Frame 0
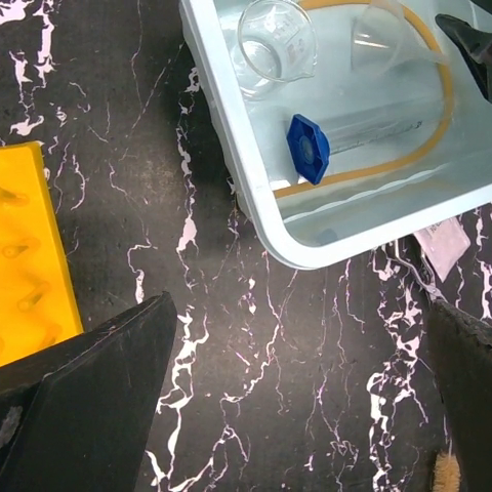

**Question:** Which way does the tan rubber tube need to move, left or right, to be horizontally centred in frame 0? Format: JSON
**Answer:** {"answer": "left"}

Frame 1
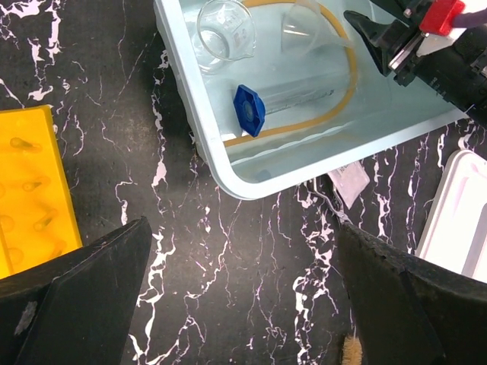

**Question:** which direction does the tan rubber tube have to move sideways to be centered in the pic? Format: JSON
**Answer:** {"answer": "left"}

